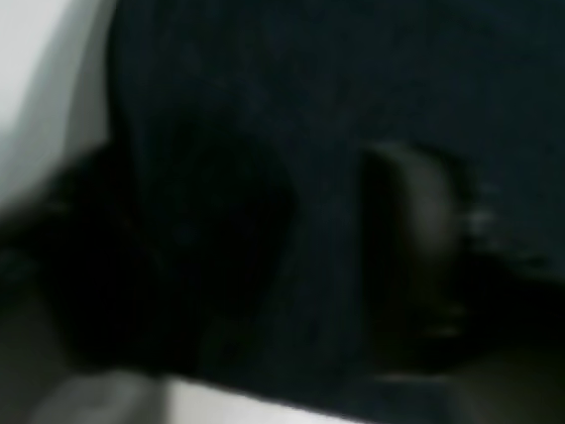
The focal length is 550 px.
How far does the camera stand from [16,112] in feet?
0.366

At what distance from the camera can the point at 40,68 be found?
0.115m

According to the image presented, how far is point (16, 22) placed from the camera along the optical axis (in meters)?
0.114

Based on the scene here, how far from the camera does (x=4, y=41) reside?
113 mm
